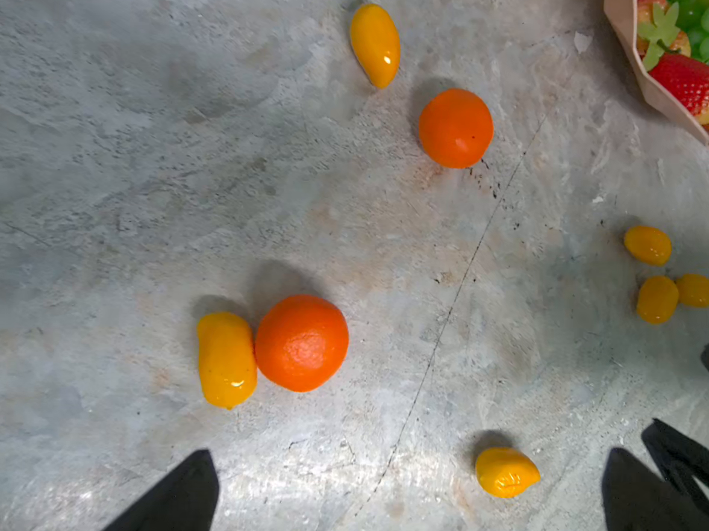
Query: Was the camera aimed too far left to have the red strawberry seen at (694, 82) centred?
Result: yes
Query: If the photo is flipped horizontally, on which side of the red strawberry seen at (694, 82) would the tangerine seen at (300, 338) appear: left or right?
Result: right
Query: If this image loads line by line from the bottom up, which of the red strawberry seen at (694, 82) or the tangerine seen at (300, 338) appears on screen first?
Result: the tangerine
